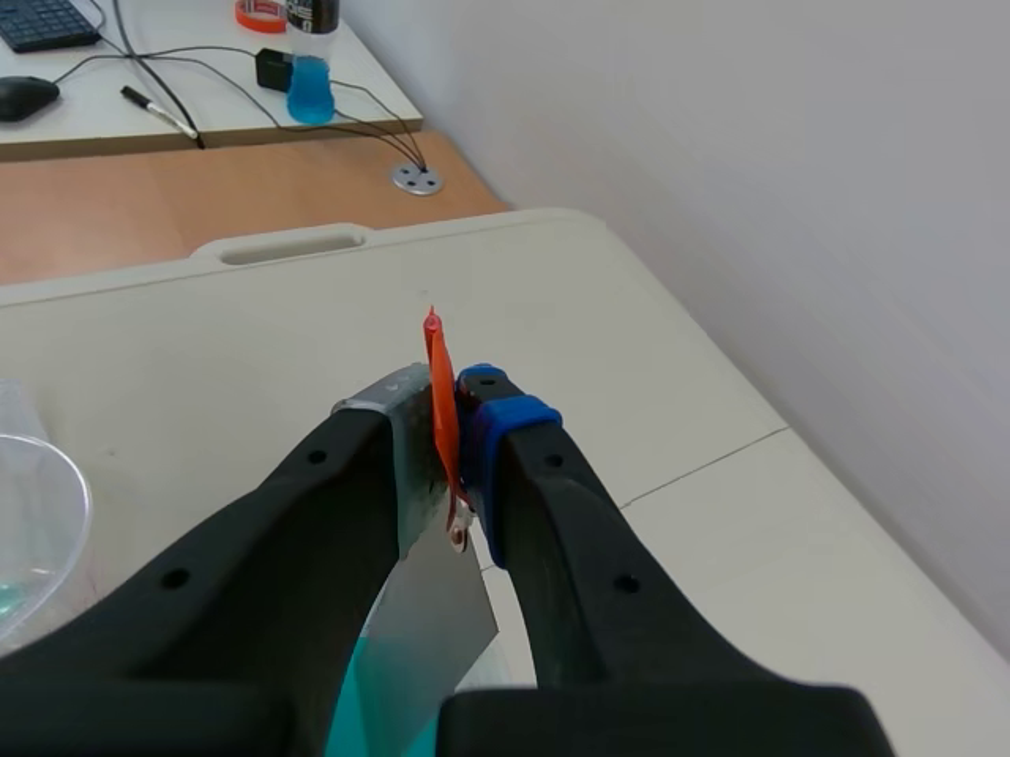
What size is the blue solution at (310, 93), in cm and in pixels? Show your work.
Actual size: about 8.8 cm
Opposite edges: (310, 57), (310, 123)
Size in the image = 123 - 57 = 66 px
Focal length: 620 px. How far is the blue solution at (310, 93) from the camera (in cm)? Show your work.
Distance from the camera = focal length * actual size / size in the image = 620 * 8.8 / 66 = 82.7 cm
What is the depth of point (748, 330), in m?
0.627
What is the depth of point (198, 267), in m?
0.401
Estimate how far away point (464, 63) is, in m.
0.892
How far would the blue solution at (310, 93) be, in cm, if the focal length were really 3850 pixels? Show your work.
Distance from the camera = focal length * actual size / size in the image = 3850 * 8.8 / 66 = 513.3 cm
